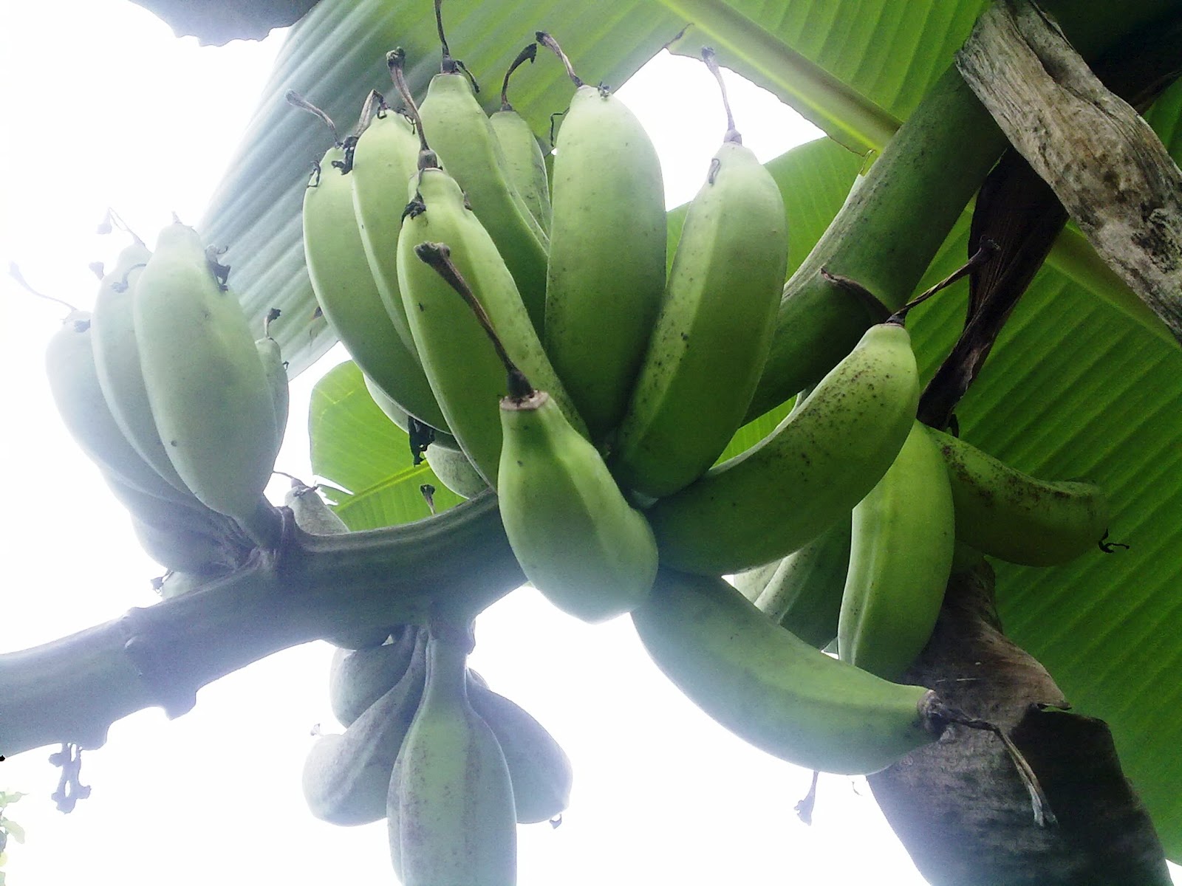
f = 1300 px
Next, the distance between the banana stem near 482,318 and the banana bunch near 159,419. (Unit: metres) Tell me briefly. 0.140 meters or so.
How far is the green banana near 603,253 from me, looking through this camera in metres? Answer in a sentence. It's roughly 0.460 meters from the lens.
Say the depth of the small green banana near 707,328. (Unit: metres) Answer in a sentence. The depth is 0.445 meters.
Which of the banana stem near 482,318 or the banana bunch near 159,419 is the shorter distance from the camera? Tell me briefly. the banana stem
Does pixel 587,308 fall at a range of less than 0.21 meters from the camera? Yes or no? no
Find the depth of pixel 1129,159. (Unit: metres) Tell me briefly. Depth: 0.442 meters.
